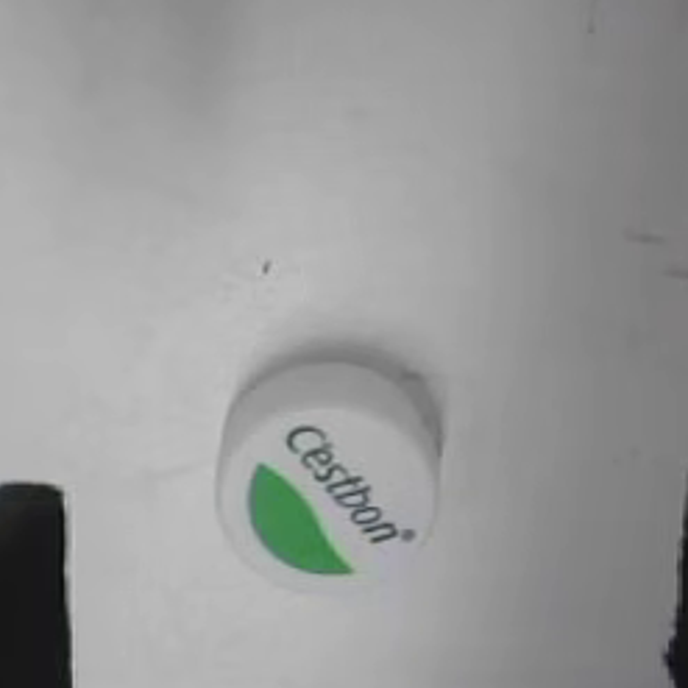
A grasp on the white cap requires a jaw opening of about 0.029 m.
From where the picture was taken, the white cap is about 0.179 m away.
